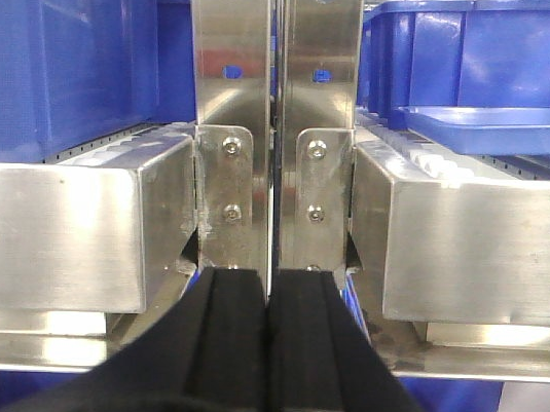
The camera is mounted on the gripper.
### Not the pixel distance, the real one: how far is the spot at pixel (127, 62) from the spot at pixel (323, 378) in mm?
Looks like 523 mm.

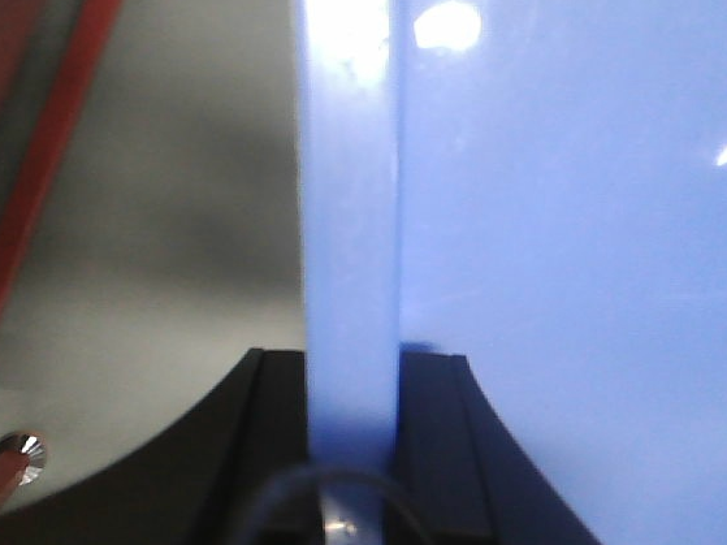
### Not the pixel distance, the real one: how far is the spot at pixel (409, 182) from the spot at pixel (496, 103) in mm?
Looks like 23 mm.

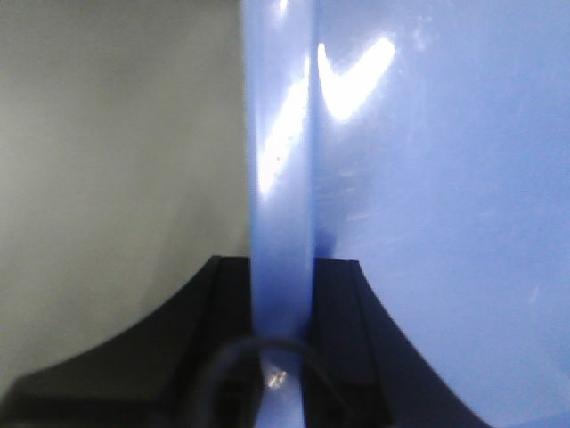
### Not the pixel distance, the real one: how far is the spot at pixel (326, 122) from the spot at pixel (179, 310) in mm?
Looks like 80 mm.

